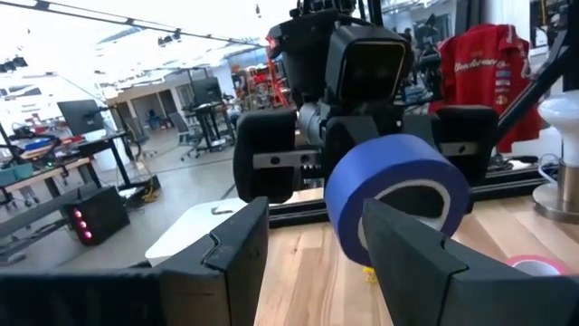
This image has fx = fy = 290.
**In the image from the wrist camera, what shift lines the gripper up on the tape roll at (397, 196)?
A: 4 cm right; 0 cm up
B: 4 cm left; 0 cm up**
A

